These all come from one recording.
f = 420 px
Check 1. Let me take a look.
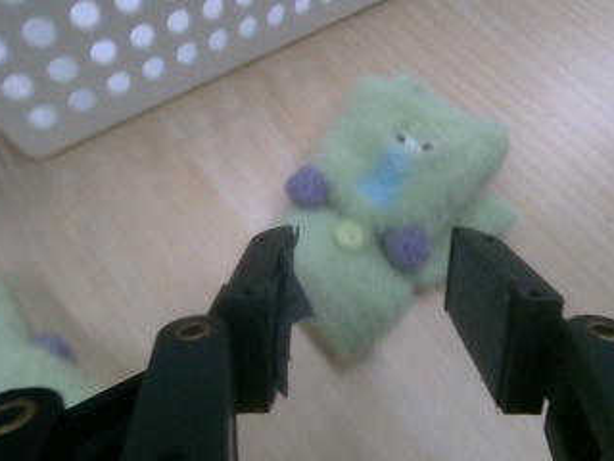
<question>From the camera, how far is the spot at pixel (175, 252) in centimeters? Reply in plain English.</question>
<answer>The depth is 16.4 cm.</answer>
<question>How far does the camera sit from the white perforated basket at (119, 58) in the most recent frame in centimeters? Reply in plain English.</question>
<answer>The camera is 15.9 cm from the white perforated basket at (119, 58) in the most recent frame.</answer>
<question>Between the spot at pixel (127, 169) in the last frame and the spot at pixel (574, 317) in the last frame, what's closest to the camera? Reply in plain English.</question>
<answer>The spot at pixel (574, 317) in the last frame is nearer.</answer>
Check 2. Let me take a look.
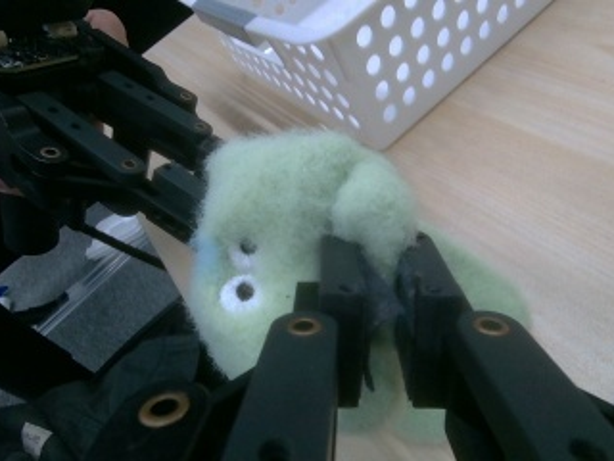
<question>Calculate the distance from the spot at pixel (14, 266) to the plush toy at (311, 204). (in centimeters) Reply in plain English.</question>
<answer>About 188.0 cm apart.</answer>
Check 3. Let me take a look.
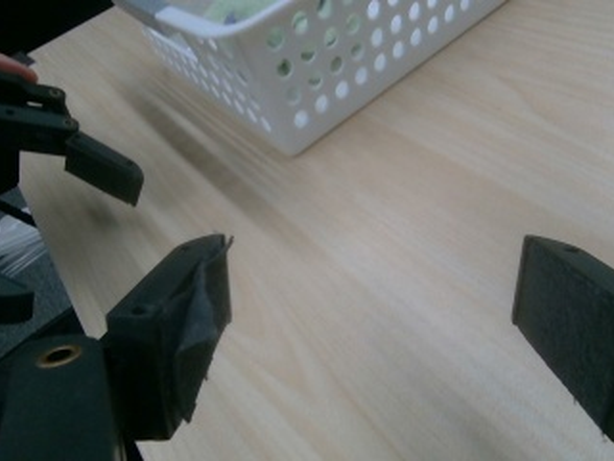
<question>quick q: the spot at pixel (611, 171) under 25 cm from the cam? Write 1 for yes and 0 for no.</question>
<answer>1</answer>
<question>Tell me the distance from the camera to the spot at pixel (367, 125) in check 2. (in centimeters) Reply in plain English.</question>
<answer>22.3 cm or so.</answer>
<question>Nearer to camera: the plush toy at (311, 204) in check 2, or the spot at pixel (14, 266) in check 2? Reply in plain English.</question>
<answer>The plush toy at (311, 204) in check 2 is closer to the camera.</answer>
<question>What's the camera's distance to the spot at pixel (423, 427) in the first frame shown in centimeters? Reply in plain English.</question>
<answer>14.0 cm from the camera.</answer>
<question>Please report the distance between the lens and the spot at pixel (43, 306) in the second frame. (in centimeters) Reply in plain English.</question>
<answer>The spot at pixel (43, 306) in the second frame sits about 138.6 cm away.</answer>
